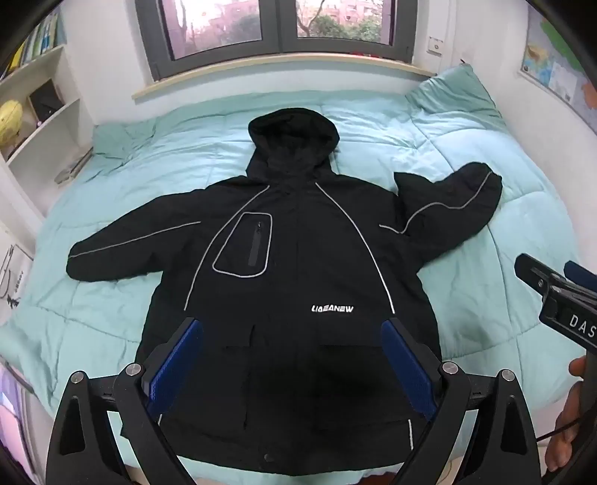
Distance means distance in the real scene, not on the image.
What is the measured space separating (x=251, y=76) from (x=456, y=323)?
3.659 feet

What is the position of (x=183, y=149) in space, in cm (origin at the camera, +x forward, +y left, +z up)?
(72.1, 41.4, 38.4)

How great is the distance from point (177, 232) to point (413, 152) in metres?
0.77

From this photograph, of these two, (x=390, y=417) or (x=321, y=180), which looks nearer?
(x=390, y=417)

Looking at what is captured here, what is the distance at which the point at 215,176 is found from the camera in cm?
62.4

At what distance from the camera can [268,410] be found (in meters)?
0.30

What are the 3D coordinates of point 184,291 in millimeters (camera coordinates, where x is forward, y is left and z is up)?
(417, 220, -75)

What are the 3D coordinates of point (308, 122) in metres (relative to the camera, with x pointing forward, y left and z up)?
(0.628, -0.040, 0.402)

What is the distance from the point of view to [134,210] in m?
0.54

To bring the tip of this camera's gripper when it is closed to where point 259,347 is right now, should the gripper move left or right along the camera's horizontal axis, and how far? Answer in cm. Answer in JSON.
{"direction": "left", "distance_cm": 5.9}

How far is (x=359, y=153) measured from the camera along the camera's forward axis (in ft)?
2.17

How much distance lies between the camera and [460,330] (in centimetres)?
36.3

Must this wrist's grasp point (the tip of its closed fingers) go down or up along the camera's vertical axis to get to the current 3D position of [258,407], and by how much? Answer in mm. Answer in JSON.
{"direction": "down", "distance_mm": 207}

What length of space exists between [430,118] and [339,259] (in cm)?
76.3

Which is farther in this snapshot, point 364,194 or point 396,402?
point 364,194

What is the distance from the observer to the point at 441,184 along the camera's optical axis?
0.54 meters

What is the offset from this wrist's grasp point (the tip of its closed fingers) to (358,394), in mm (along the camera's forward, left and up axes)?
(175, -100, -187)

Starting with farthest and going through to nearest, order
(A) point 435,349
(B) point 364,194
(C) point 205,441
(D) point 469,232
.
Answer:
1. (B) point 364,194
2. (D) point 469,232
3. (A) point 435,349
4. (C) point 205,441

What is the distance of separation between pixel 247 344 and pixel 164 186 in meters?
0.55

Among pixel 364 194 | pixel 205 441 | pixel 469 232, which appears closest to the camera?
pixel 205 441

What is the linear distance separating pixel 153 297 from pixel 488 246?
78.0cm

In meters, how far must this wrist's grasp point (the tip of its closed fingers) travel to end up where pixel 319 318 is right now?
0.27

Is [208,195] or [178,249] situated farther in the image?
[208,195]

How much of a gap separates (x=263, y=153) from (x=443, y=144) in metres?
0.61

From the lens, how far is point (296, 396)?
1.018 feet

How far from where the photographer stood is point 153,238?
484mm

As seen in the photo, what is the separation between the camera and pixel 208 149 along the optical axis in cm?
70.5
